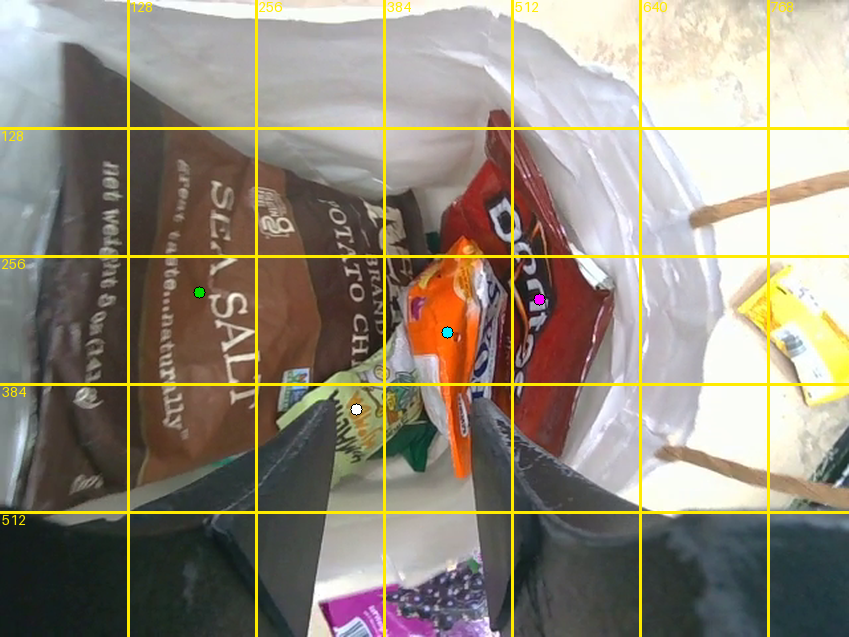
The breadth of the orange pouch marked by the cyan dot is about 5.0 centimeters.
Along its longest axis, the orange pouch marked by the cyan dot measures 11.0 centimeters.
